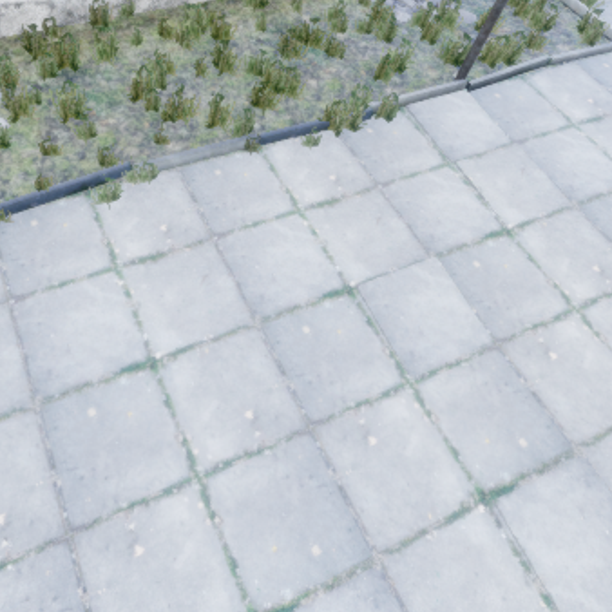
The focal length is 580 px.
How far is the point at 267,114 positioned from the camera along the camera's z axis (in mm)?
6694

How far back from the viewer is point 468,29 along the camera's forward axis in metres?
8.35

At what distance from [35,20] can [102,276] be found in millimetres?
3856

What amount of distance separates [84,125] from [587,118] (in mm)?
6317

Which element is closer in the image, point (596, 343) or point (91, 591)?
point (91, 591)

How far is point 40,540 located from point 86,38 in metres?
5.73

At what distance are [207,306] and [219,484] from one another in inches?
59.3

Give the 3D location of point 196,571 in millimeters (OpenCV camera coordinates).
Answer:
(-814, 1825, 4394)

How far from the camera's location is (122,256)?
5.38 meters

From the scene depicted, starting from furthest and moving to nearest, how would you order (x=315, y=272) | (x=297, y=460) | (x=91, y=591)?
(x=315, y=272) → (x=297, y=460) → (x=91, y=591)

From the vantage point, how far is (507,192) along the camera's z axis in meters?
6.83

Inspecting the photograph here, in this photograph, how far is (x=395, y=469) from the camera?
5085mm

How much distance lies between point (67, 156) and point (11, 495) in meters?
3.36

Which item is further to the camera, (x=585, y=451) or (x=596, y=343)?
(x=596, y=343)

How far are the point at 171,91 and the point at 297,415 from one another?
4.06m

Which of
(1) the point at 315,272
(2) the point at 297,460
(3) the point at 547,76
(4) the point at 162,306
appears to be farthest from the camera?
(3) the point at 547,76

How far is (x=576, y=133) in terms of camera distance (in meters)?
7.63

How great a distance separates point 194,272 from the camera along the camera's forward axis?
18.0 ft

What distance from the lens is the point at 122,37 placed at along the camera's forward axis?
22.5 feet

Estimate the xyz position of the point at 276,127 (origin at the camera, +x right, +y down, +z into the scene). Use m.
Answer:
(-0.36, -2.11, 6.63)

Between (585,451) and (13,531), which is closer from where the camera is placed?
(13,531)

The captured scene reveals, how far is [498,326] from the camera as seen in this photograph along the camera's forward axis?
5.96m

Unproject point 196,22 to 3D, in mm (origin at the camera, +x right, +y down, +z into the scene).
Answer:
(-1375, -3592, 6755)
